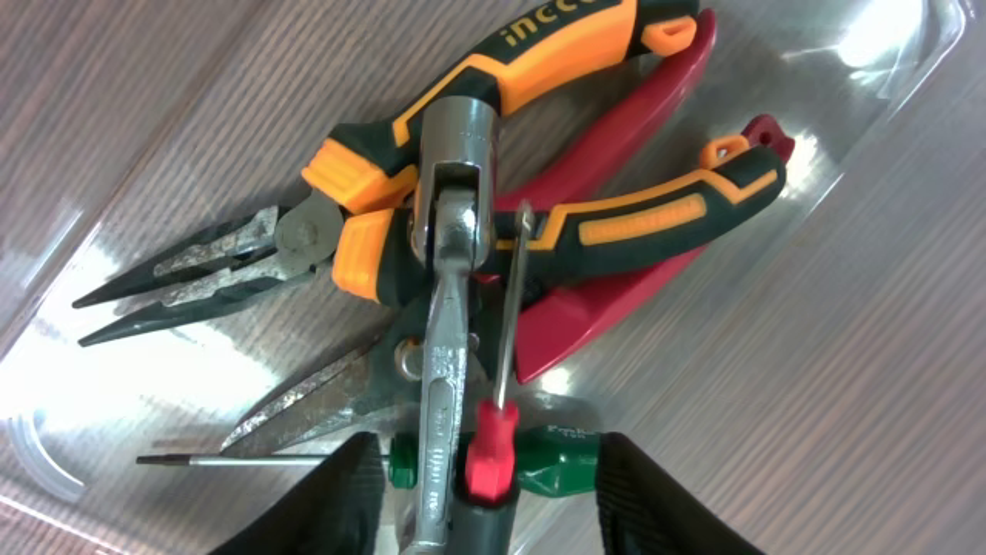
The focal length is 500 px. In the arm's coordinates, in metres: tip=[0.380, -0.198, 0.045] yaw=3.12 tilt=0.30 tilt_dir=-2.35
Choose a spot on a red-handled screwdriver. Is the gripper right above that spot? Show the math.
Red-handled screwdriver: pixel (490, 457)
Where the gripper would land: (472, 404)
Gap right in the picture ≈ 0.005 m
Gap up in the picture ≈ -0.015 m
Picture right, in the arm's axes = (cos(yaw), sin(yaw)) = (cos(3.12), sin(3.12)) = (-1.000, 0.022)
Picture up, in the arm's axes = (-sin(yaw), cos(yaw)) = (-0.022, -1.000)
Move = gap right × picture right + gap up × picture up = 0.005 × (-1.000, 0.022) + (-0.015) × (-0.022, -1.000) = (-0.005, 0.015) m
New position = tip + move = (0.380, -0.198) + (-0.005, 0.015) = (0.375, -0.183) m
Length of the move = √((-0.005)² + 0.015²) = 0.016 m
Lined up (within 0.02 m)? 0.016 < 0.02, so yes
